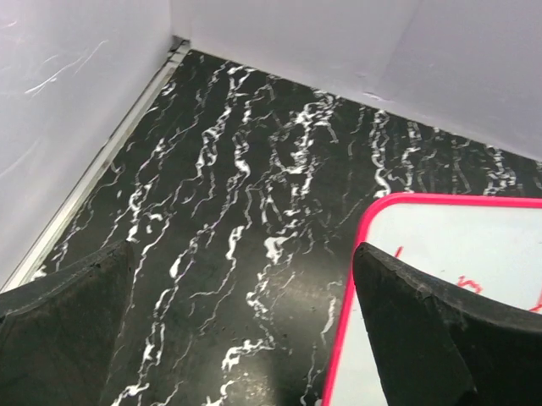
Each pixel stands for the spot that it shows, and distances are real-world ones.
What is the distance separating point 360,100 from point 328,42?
0.395ft

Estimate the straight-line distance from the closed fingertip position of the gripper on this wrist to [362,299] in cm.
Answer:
5.0

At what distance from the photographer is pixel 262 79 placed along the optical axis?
67.2cm

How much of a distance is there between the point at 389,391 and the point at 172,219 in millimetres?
402

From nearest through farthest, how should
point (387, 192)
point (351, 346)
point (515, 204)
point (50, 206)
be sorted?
1. point (515, 204)
2. point (351, 346)
3. point (50, 206)
4. point (387, 192)

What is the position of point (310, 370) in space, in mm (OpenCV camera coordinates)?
(44, 187, 410)

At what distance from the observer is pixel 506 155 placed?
2.241 feet

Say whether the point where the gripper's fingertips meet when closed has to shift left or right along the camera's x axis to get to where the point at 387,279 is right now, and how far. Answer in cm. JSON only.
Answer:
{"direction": "right", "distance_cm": 4.8}

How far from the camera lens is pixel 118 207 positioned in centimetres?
47.4

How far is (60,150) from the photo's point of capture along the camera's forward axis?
0.458 metres

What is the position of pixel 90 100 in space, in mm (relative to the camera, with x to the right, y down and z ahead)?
(-248, -141, 486)

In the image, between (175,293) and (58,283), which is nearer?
(58,283)

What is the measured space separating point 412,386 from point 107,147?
1.722 ft

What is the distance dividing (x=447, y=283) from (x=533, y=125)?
2.307ft

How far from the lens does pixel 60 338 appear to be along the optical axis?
8.8 cm

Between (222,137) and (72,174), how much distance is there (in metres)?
0.225

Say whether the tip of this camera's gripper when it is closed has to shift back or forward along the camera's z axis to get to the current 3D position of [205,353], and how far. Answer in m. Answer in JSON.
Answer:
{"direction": "forward", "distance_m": 0.248}

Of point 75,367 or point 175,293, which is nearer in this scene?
point 75,367

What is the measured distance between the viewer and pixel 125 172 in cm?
50.5

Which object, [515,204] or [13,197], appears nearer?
[515,204]

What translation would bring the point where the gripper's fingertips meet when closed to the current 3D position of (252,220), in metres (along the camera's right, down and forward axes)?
(-0.014, 0.005, 0.354)

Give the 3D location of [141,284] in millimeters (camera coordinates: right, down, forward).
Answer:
(-153, 97, 424)

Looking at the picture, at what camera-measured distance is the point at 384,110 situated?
2.261 ft

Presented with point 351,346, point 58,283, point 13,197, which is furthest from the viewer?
point 13,197

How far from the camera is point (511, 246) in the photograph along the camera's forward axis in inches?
11.33

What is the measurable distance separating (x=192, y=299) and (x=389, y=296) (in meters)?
0.347

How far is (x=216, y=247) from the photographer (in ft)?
1.541
